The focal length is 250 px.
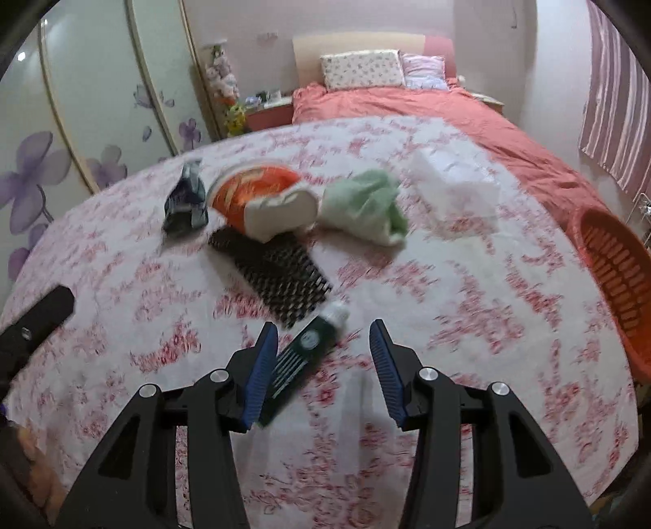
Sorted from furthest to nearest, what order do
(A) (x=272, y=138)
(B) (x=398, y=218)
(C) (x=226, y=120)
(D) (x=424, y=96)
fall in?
(C) (x=226, y=120) → (D) (x=424, y=96) → (A) (x=272, y=138) → (B) (x=398, y=218)

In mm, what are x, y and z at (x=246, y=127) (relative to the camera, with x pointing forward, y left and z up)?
(1898, 689, 1210)

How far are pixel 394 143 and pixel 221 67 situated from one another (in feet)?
6.902

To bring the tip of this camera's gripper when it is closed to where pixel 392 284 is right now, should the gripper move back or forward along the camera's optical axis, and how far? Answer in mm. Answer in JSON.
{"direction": "forward", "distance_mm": 32}

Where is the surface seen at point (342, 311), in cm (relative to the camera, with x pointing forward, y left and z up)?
(14.8, -1.0, -2.7)

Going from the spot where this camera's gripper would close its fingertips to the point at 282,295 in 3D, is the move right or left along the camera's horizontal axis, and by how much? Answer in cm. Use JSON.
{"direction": "left", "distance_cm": 2.9}

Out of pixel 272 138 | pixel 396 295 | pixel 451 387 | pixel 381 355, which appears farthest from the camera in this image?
pixel 272 138

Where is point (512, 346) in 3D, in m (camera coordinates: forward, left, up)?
(0.118, -0.117, -0.050)

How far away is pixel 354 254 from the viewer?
0.596ft

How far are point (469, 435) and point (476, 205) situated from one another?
19.5 centimetres

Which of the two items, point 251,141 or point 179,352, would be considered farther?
point 251,141

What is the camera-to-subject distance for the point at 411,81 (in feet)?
5.208

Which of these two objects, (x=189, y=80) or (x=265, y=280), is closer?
(x=265, y=280)

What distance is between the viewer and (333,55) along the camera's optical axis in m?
1.502

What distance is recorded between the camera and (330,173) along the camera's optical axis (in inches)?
10.29

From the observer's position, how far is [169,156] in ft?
4.388

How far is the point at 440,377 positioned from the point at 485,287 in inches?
4.20

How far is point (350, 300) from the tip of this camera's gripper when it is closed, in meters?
0.035

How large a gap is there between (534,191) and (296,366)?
2.979ft

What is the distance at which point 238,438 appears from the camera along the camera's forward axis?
10.6cm

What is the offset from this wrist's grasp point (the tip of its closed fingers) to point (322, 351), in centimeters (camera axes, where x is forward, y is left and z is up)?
(0.2, 0.2, -1.0)

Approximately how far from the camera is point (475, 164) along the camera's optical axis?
0.647ft

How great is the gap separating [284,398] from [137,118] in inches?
64.87

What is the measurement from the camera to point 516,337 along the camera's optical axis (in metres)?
0.121

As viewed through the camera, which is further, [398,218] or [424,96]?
[424,96]

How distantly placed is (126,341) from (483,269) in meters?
0.283

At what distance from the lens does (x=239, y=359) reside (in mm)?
87
